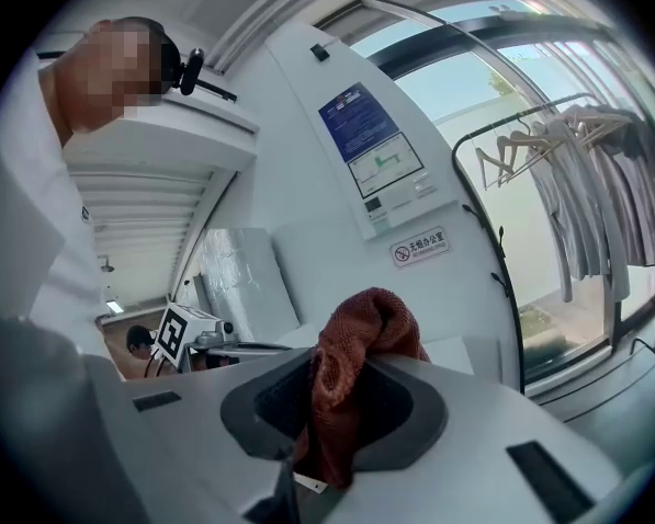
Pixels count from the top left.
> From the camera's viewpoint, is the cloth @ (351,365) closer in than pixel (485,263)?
yes
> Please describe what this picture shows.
A wide-angle view shows a reddish-brown cloth at a dark recess in a pale surface, with a person in white on the left, a wall bearing a poster and a sign, and garments hanging on a rack by large windows on the right.
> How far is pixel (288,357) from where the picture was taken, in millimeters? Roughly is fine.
89 millimeters
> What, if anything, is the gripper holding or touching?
A reddish-brown textured cloth
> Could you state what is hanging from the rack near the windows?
Several light-coloured and grey garments are hanging from the rack.
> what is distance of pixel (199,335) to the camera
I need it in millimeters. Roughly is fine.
170 millimeters
